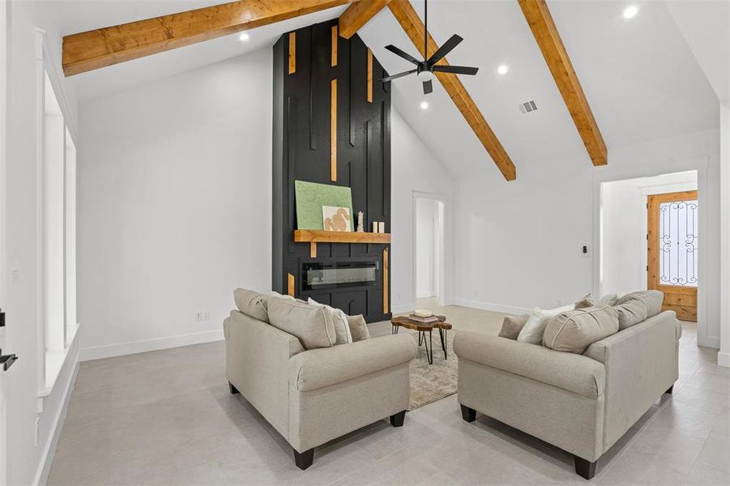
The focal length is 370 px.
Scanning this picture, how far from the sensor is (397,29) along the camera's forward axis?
5.63 metres

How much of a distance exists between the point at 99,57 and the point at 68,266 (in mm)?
1869

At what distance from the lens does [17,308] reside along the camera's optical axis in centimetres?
159

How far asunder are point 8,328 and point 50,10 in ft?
6.42

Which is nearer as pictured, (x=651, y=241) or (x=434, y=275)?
(x=651, y=241)

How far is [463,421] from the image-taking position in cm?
265

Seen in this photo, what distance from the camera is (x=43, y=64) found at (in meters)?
2.00

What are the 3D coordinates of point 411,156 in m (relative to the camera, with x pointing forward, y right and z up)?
(7.17, 0.92, 1.68)

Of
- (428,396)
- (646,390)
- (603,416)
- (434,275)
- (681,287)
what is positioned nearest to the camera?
(603,416)

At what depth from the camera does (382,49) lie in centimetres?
605

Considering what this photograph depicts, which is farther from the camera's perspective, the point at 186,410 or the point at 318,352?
the point at 186,410

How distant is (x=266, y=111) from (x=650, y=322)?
5.01 m

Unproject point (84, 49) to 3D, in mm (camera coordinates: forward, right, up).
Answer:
(2803, -2136, 1478)

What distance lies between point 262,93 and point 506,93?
3675mm

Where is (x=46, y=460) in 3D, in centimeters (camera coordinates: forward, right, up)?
(204, -177, -121)

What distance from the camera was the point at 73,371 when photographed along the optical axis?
3.32m

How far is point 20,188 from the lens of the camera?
5.35ft

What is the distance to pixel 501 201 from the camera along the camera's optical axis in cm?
711

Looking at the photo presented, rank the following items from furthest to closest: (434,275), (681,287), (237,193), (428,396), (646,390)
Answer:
(434,275) → (681,287) → (237,193) → (428,396) → (646,390)

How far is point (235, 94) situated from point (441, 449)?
4849 mm

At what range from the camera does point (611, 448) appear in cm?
233

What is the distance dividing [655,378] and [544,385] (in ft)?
3.84

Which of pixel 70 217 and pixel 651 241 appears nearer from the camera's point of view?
pixel 70 217
